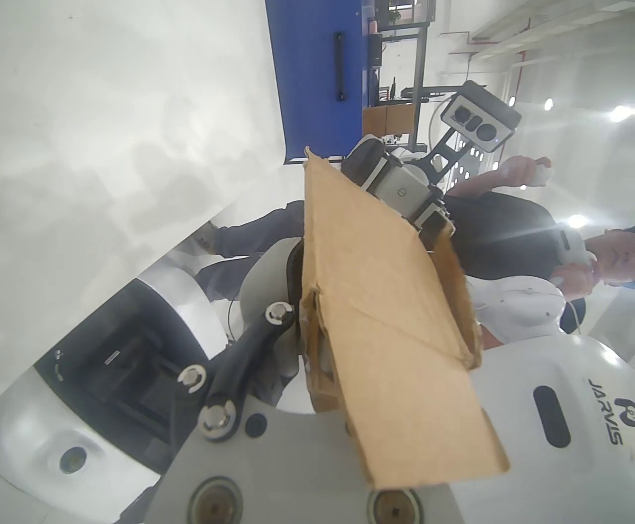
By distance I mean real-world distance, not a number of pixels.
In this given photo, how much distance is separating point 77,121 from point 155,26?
0.156 metres

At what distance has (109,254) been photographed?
8.81 inches

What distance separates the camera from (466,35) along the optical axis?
502.0cm

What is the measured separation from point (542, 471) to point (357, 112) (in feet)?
2.360

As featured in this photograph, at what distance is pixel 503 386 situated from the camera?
293 millimetres

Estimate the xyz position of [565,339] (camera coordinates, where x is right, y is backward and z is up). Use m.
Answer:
(0.377, -0.319, -0.114)

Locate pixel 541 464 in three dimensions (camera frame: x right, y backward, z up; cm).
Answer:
(24.8, -22.0, -21.5)

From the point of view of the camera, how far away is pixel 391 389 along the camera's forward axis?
6.7 cm

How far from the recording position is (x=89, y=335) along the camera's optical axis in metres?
0.513

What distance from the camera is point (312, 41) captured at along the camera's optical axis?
511mm

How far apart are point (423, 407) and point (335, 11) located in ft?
2.364

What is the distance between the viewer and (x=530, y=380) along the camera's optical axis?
0.285 meters

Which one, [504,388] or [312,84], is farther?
[312,84]

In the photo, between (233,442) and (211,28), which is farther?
(211,28)

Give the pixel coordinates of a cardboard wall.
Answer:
(377, 278)

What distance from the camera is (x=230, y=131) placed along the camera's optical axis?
39.4 cm

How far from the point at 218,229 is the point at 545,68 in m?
7.466

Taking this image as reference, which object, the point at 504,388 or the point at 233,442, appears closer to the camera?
the point at 233,442
